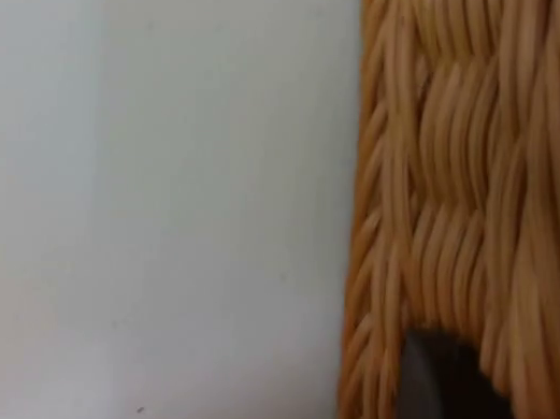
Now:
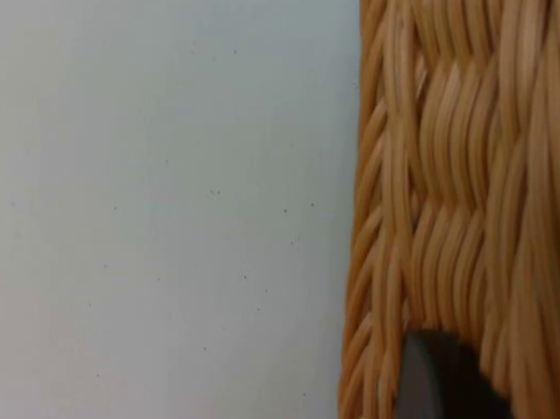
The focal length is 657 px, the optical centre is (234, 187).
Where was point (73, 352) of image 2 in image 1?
[65, 283]
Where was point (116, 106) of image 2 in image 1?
out of view
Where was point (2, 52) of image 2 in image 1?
out of view
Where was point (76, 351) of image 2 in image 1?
[70, 281]
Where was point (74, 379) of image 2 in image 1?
[68, 327]
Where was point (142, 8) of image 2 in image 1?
out of view
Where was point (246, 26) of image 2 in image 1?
out of view
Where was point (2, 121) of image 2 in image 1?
out of view
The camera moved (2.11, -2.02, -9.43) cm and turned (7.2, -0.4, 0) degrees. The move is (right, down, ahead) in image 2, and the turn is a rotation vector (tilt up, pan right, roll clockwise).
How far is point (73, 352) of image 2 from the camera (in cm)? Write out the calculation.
In image 1: (65, 283)
Lens distortion: small
Without the rotation = (65, 283) rotated by (-7.2, 0.4, 0) degrees = (65, 369)
Parallax in y = 369 - 352 = 17 px
Pixels from centre = 369 - 187 = 182 px
Depth = (focal length × move down - pixels from centre × move ahead) / parallax = (657 × (-2.02) - 182 × (-9.43)) / 17 = (-1327.14 - (-1716.26)) / 17 = 389.12 / 17 = 22.9 cm
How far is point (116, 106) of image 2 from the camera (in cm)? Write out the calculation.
In image 1: out of view, so can't triangulate
Depth by eye ≈ 23.1 cm
